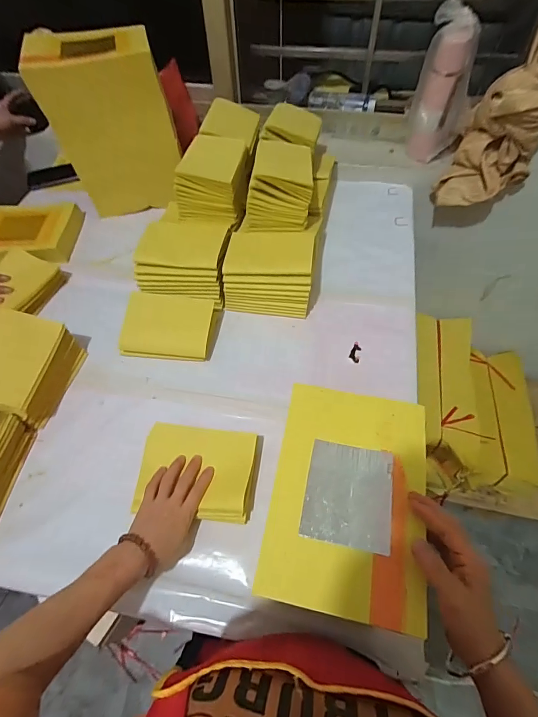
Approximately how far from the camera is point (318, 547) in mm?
369

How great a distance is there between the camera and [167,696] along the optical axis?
0.772 ft

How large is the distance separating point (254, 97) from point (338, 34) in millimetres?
1159

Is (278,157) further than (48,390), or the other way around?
(278,157)

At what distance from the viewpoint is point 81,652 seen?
121.2 cm

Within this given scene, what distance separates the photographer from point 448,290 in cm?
140.1

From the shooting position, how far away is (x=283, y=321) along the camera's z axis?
748 millimetres

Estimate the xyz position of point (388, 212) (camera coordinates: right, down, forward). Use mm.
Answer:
(286, -352, 904)

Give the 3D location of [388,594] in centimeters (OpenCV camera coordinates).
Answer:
(11.0, 21.8, 34.7)

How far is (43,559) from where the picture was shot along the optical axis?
1.846 feet

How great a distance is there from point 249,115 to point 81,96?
33.7 cm

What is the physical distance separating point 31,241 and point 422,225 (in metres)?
1.008

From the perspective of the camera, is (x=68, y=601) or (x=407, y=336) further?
(x=407, y=336)

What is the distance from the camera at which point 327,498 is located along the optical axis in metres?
0.397

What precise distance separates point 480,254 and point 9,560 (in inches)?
60.71

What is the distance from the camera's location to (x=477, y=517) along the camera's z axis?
138.1 centimetres

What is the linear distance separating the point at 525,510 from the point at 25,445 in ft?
5.085

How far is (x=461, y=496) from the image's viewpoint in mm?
1307

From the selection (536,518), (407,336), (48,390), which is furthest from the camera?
(536,518)

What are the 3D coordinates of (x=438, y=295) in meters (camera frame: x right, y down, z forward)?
(0.636, -0.237, 1.414)

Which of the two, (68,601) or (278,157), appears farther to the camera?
(278,157)

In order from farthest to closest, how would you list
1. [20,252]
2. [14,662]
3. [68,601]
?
[20,252]
[68,601]
[14,662]

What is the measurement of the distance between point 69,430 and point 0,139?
1.071 meters
